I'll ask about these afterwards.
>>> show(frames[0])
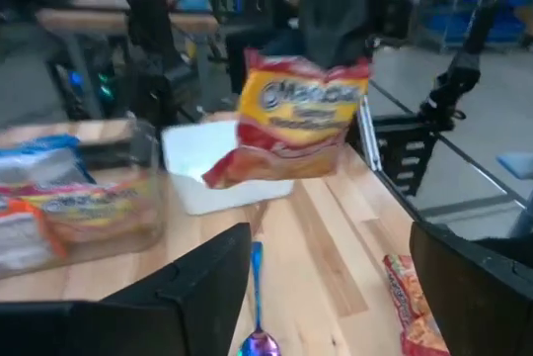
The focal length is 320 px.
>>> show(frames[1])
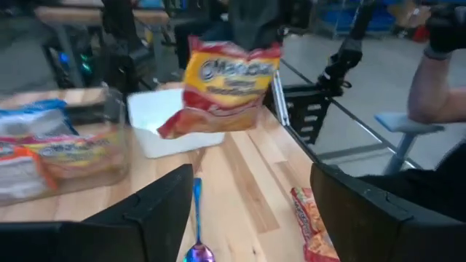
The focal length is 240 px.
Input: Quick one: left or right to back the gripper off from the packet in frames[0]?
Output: right
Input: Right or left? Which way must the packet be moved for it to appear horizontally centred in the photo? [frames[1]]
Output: right
